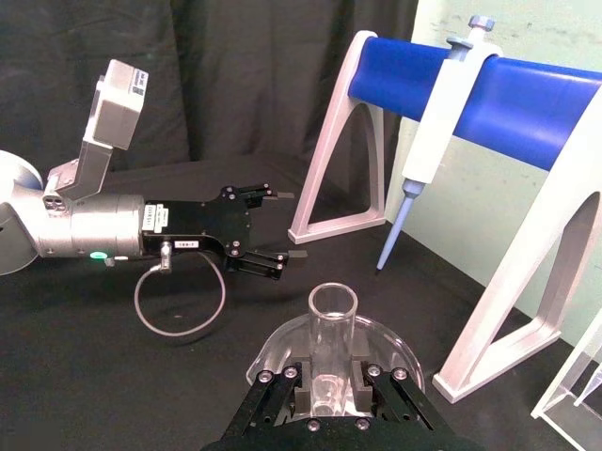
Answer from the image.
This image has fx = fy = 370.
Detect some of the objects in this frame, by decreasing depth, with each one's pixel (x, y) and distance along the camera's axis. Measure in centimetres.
- clear acrylic box: [571, 406]; 31.7 cm
- white and blue pipette: [458, 73]; 29.3 cm
- blue and white rack: [548, 117]; 26.2 cm

